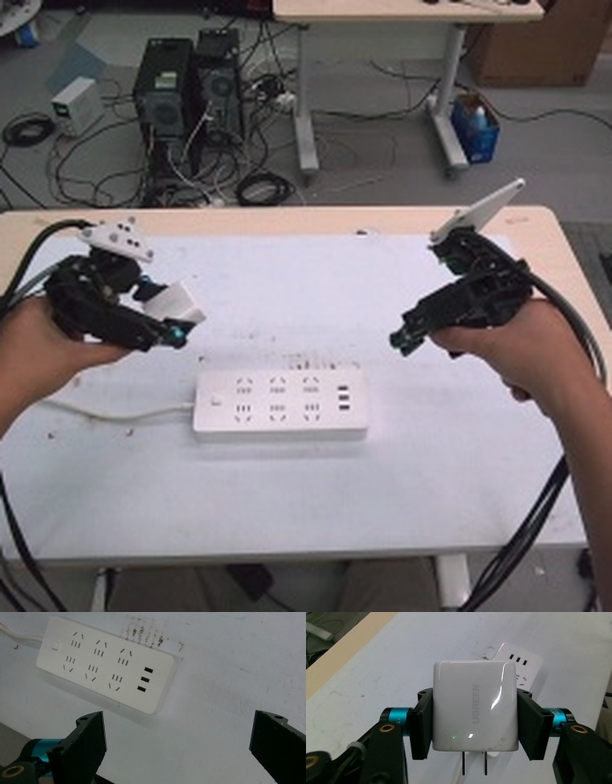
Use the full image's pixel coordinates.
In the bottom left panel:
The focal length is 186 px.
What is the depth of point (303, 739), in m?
0.07
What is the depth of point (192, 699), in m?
0.27
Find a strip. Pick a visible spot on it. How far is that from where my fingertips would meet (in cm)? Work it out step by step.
Where the fingertips would meet: pixel (173, 720), depth: about 11.2 cm
Strip: pixel (106, 667), depth: about 27.1 cm
Ahead = object depth - fingertip depth = 27.1 - 11.2 = 15.9 cm
Right of the fingertips: about -8.5 cm
Down from the fingertips: about -6.8 cm
Total distance = sqrt(ahead^2 + right^2 + down^2) = sqrt(15.9^2 + (-8.5)^2 + (-6.8)^2) = 19.3 cm
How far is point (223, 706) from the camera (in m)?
0.26
